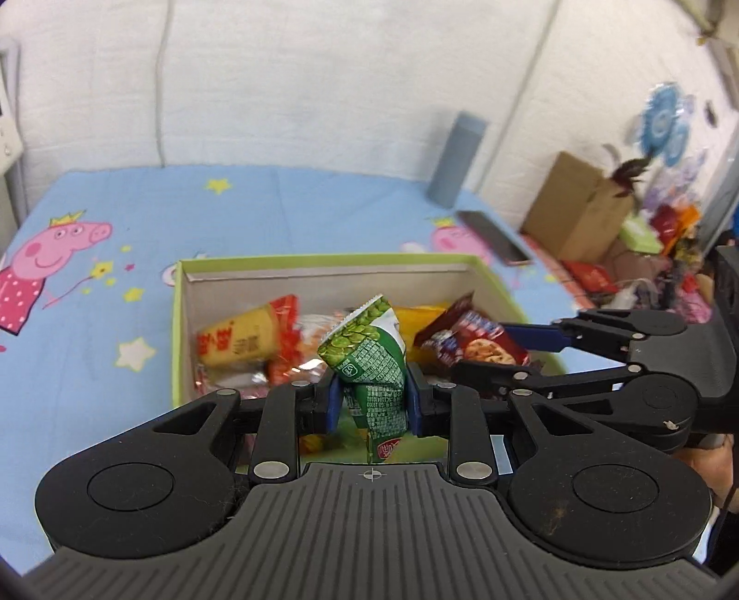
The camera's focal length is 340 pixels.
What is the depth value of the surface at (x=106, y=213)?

36.1 cm, roughly.

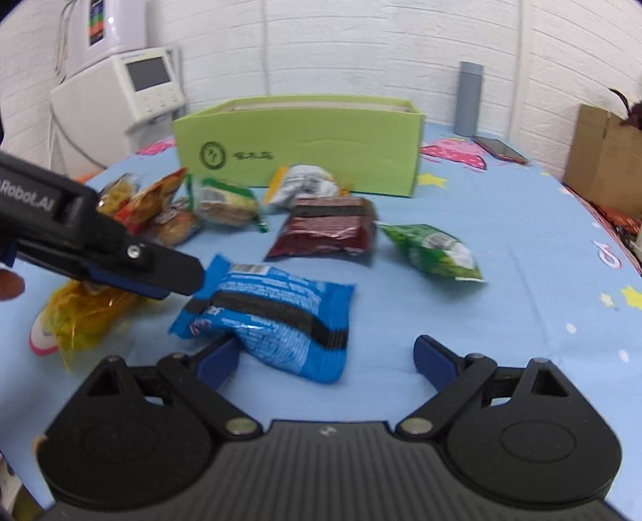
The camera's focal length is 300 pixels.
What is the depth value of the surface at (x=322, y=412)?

13.1 cm, roughly.

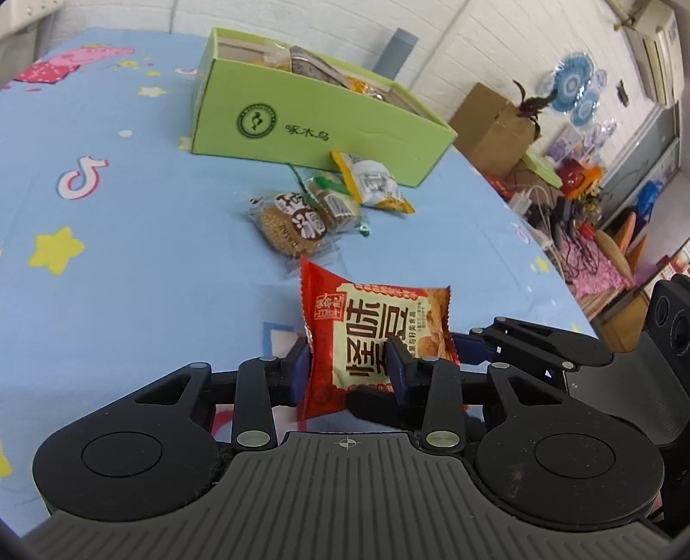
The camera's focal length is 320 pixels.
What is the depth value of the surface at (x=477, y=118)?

88.3 cm, roughly.

